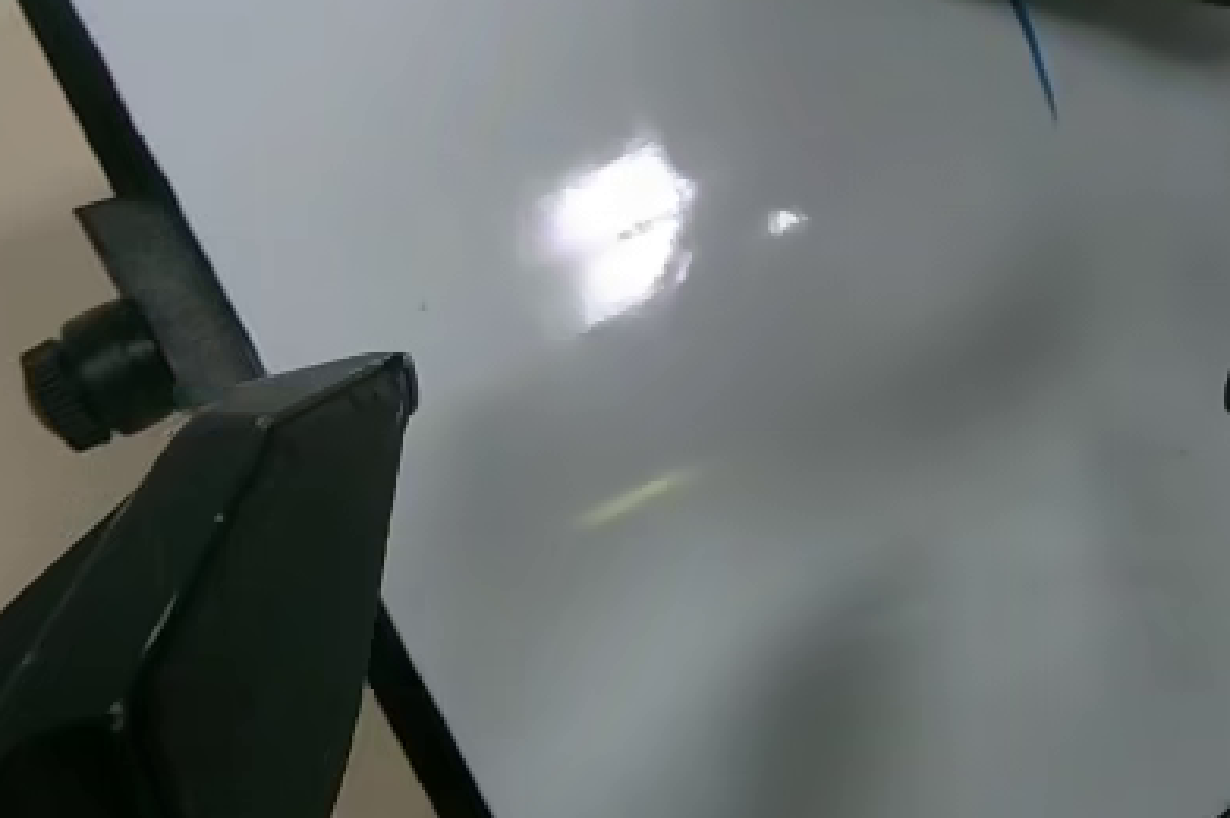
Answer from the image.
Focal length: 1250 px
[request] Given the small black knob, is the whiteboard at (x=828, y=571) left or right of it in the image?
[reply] right
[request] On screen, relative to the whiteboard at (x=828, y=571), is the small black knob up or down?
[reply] up
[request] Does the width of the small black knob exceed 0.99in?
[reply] no
